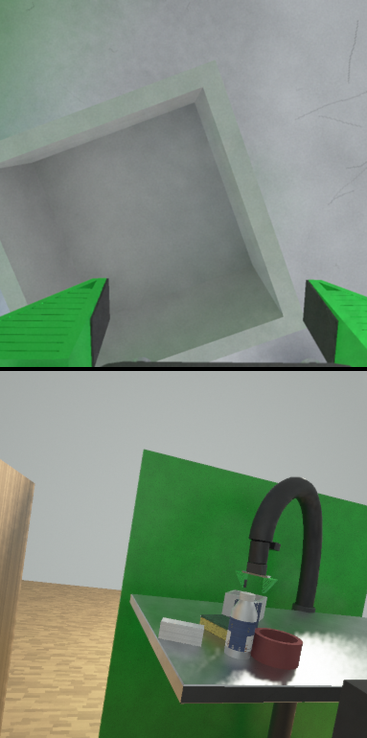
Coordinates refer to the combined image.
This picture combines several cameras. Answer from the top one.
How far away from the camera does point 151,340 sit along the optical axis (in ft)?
0.579

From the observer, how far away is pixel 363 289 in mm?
227

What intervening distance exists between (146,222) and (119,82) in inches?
3.01

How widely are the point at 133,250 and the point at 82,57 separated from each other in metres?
0.107

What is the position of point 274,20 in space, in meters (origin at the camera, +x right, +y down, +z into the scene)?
(0.048, -0.086, 0.209)

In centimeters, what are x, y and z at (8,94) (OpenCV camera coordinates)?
(-9.4, -4.8, 21.1)

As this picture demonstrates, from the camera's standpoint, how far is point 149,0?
207 millimetres

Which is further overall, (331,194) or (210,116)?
(331,194)

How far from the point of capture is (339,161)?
218mm

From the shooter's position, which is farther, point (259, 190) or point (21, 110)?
point (21, 110)

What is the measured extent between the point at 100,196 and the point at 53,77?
68 mm

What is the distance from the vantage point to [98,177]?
0.701ft

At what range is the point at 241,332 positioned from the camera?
6.20 inches

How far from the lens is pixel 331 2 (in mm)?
209

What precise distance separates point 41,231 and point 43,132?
64 millimetres

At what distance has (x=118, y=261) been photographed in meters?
0.219
